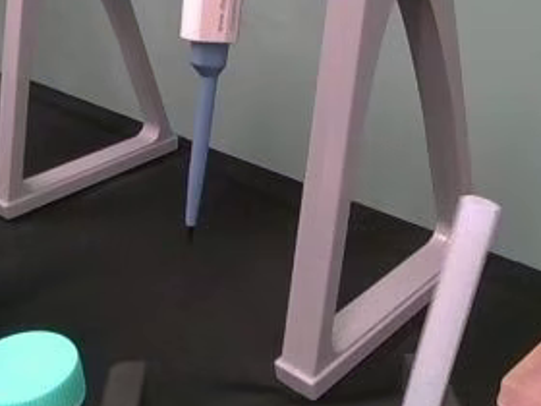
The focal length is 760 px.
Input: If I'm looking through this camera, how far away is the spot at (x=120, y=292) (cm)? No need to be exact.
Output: 47
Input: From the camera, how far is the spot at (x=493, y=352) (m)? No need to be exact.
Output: 0.41
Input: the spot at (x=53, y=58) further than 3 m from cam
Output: no
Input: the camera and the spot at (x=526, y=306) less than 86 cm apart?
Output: yes
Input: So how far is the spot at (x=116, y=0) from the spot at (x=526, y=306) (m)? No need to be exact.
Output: 0.36
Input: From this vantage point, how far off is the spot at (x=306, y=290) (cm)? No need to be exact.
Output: 37
